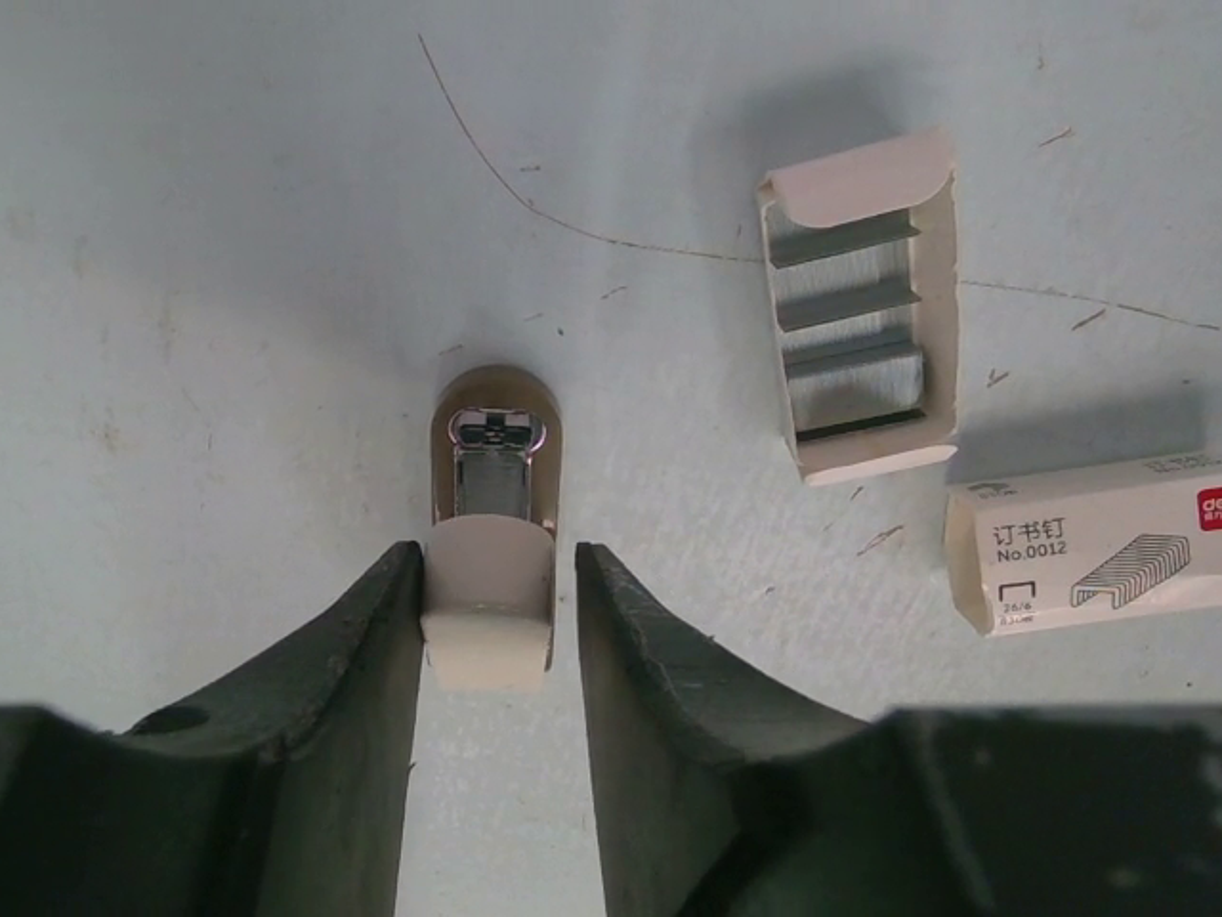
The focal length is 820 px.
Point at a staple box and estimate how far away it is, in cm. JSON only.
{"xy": [1129, 539], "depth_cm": 16.2}
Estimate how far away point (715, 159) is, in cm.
15.1
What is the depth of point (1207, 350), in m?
0.16
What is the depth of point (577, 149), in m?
0.15
